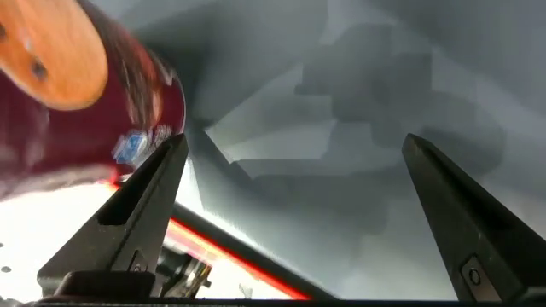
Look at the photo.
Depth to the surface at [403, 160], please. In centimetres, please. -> 14.5
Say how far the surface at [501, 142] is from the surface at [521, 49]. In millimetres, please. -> 51
